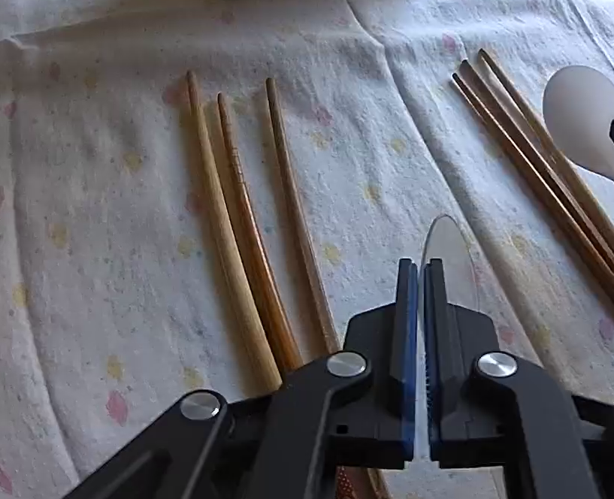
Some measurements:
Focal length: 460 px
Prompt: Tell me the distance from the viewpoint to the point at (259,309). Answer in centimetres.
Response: 16.3 centimetres from the camera.

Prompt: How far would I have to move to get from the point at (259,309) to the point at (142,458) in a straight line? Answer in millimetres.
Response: Straight line: 100 millimetres.

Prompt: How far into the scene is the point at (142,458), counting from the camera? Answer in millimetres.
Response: 64 millimetres or so.

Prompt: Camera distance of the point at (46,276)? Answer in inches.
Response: The depth is 6.0 inches.

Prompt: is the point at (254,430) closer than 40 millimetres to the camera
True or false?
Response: false

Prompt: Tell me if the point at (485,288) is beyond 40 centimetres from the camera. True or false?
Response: false

